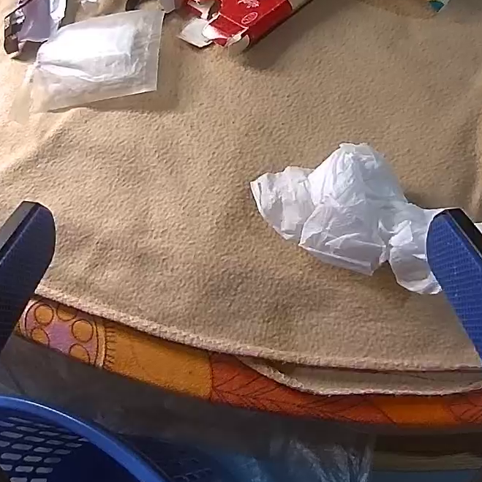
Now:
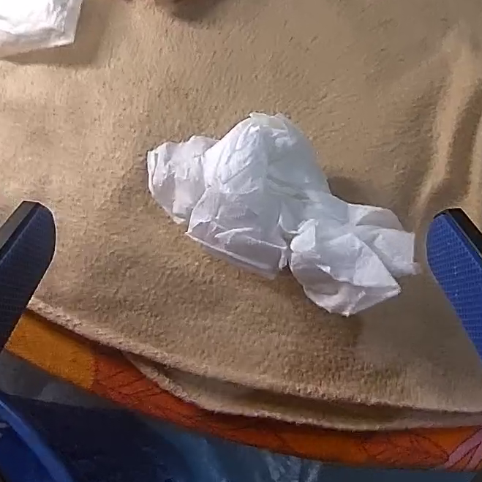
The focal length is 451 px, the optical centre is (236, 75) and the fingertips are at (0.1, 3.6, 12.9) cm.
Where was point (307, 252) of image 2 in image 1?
[406, 245]
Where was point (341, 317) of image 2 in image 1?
[429, 298]
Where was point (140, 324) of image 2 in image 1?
[254, 330]
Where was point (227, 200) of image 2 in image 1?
[338, 213]
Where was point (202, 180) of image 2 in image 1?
[311, 199]
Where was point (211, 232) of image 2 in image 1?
[322, 241]
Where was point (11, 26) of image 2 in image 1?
[89, 75]
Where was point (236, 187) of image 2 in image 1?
[345, 201]
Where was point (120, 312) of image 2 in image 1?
[234, 322]
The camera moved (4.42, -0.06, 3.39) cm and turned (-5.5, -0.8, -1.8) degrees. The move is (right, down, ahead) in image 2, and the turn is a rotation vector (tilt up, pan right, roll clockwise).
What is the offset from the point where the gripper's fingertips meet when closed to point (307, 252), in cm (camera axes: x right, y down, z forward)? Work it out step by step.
Same point in image 1: (406, 245)
Lens distortion: too large to triangulate
Estimated depth ≈ 12.6 cm
Right of the camera ≈ 2.1 cm
Down from the camera ≈ 5.3 cm
From the fingertips = (right, down, depth) - fingertips = (2.1, 5.3, 12.6) - (0.1, 3.6, 12.9) = (2.0, 1.7, -0.3) cm
Would the fingertips close on that exact spot? maybe
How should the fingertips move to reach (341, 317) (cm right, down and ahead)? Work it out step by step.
Same point in image 1: (429, 298)
Lens distortion: too large to triangulate
Estimated depth ≈ 14.1 cm
Right of the camera ≈ 3.7 cm
Down from the camera ≈ 8.6 cm
From the fingertips = (right, down, depth) - fingertips = (3.7, 8.6, 14.1) - (0.1, 3.6, 12.9) = (3.6, 5.0, 1.2) cm
Would the fingertips close on that exact spot? no
